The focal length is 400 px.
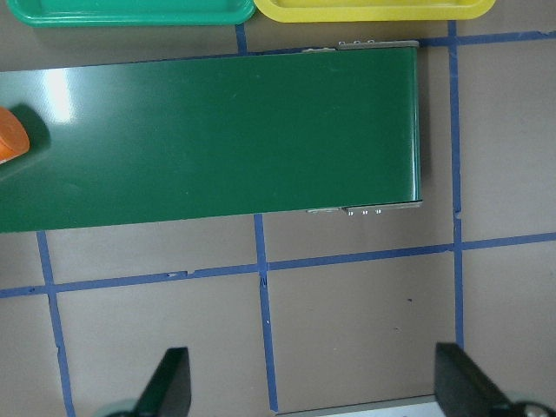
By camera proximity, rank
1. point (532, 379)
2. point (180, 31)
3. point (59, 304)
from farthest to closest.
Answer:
point (532, 379), point (59, 304), point (180, 31)

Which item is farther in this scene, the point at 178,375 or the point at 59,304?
the point at 59,304

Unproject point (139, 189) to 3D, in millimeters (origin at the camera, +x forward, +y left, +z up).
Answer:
(388, 135, 18)

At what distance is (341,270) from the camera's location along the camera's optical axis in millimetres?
486

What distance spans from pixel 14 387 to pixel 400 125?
21.11 inches

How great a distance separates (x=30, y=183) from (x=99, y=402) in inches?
11.14

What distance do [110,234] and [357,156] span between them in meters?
0.289

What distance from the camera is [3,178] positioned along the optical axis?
37.9 cm

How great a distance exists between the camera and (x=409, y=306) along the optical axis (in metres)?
0.498

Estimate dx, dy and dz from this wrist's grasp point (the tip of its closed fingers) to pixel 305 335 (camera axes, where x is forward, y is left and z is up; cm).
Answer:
(33.4, -1.9, -9.8)

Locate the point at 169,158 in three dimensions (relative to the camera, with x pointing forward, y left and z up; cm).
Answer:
(38.7, 10.5, 4.8)

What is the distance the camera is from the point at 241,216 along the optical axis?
0.469 meters

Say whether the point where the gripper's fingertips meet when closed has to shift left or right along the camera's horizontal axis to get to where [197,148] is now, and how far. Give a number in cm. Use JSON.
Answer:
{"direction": "left", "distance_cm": 9.0}

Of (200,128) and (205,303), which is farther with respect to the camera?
(205,303)

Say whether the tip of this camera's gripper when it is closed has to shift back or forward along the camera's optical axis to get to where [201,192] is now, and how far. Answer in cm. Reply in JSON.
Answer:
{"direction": "forward", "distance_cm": 23.1}

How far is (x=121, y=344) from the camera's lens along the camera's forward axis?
0.482 metres

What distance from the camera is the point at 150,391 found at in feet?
0.376

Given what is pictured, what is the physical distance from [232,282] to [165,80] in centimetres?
23.7

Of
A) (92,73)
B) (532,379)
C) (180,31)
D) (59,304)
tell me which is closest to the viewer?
(92,73)

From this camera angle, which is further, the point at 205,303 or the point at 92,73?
the point at 205,303

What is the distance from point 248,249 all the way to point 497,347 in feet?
1.124

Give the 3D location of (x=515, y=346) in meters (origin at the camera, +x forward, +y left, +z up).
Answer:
(0.515, -0.302, -0.176)

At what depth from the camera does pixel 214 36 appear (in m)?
0.440

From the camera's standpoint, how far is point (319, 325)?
494 mm

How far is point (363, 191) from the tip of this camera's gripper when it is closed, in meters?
0.261

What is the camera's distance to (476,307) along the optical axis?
1.654 feet

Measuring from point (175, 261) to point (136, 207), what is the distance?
104 mm
